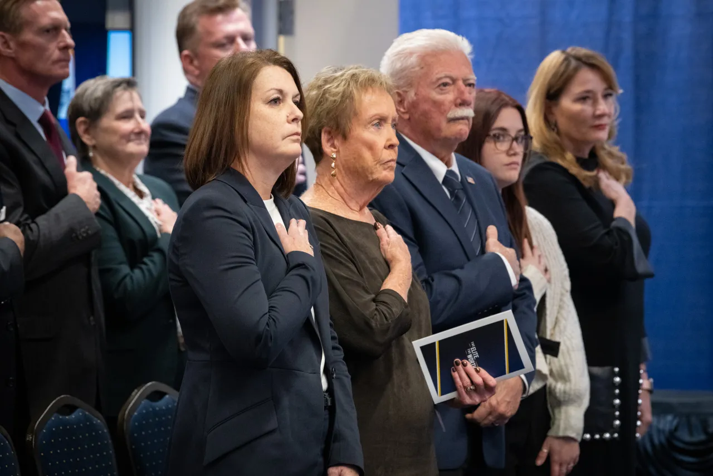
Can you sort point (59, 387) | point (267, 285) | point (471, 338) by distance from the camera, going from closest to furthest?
1. point (267, 285)
2. point (471, 338)
3. point (59, 387)

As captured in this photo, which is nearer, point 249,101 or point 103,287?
point 249,101

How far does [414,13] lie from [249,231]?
6.19 meters

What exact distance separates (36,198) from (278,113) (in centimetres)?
236

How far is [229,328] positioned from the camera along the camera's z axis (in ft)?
12.2

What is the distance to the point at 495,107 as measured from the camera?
266 inches

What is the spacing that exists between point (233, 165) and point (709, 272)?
6486 millimetres

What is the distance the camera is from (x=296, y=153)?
4203mm

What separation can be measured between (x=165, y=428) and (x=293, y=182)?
1.43 metres

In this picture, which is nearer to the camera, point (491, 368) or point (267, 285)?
point (267, 285)

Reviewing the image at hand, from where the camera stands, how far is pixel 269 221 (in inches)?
163

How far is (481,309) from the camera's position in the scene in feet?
17.7

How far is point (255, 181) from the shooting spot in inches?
166

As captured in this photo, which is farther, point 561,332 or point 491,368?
point 561,332

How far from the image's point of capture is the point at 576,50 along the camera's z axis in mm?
8094

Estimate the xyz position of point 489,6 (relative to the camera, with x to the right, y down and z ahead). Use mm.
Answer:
(720, -1254, 10148)

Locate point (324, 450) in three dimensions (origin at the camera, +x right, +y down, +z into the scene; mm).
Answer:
(-72, 474, 4187)

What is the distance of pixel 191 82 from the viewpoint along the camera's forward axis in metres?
8.56

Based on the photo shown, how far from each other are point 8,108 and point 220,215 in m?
2.74

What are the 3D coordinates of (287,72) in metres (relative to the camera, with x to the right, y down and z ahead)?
(-0.16, -0.38, 4.34)

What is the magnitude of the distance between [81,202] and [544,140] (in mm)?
2241

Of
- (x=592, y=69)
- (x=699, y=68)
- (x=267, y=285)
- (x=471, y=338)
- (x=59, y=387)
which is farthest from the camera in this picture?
(x=699, y=68)

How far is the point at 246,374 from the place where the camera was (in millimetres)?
3902
